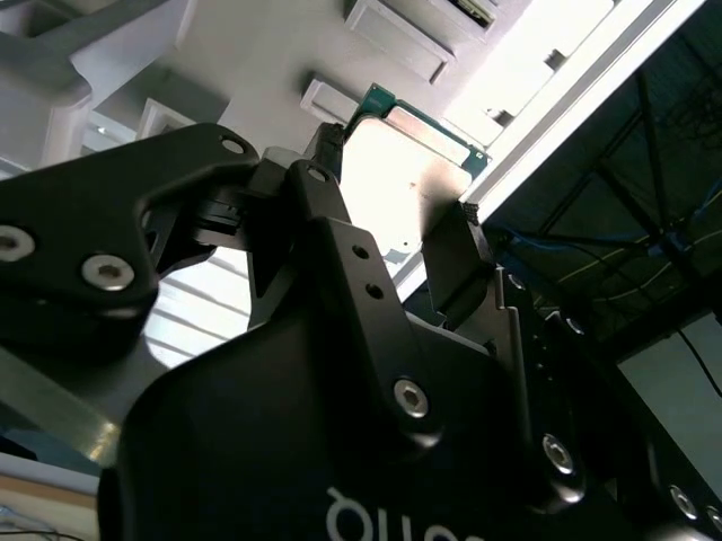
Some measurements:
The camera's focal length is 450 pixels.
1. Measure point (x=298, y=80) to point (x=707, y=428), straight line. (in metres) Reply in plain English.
Going straight from point (x=298, y=80) to point (x=707, y=428) covers 1.335 meters.
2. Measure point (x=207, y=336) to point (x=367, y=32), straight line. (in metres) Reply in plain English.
Going straight from point (x=207, y=336) to point (x=367, y=32) covers 0.285 meters.
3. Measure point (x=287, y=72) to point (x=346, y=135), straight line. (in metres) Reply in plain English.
Going straight from point (x=287, y=72) to point (x=346, y=135) covers 0.126 meters.
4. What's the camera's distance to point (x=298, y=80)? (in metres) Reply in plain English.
Along the camera's viewing axis, point (x=298, y=80) is 0.245 meters out.
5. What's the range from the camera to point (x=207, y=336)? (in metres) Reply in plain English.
By my estimate, point (x=207, y=336) is 0.395 meters from the camera.
